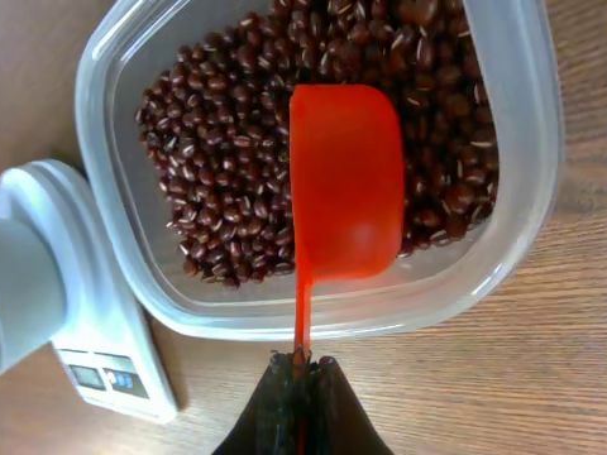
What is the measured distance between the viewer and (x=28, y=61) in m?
0.348

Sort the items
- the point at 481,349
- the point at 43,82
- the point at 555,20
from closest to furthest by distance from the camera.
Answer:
1. the point at 555,20
2. the point at 481,349
3. the point at 43,82

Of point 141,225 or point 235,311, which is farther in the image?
point 141,225

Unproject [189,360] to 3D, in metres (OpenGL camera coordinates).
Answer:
(-0.084, -0.098, -0.302)

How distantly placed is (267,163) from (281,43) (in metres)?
0.040

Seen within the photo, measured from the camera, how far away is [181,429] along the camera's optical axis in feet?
1.094

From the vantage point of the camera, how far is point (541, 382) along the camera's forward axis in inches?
6.12

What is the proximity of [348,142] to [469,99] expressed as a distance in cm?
3.5

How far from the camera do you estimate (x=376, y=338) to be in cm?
19.7

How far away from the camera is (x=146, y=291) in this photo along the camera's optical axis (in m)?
0.168

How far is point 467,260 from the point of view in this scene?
0.297 ft

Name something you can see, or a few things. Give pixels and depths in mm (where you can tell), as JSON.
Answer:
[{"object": "clear tub", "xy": [522, 190]}, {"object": "red scoop", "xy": [345, 177], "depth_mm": 100}]

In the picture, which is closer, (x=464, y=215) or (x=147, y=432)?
(x=464, y=215)

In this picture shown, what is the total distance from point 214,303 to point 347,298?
2.55 inches

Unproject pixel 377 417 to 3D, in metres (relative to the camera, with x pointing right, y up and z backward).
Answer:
(0.038, -0.097, -0.208)

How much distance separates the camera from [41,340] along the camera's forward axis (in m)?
0.303

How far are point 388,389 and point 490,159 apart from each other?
0.451 feet

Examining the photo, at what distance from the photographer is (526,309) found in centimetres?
15.3
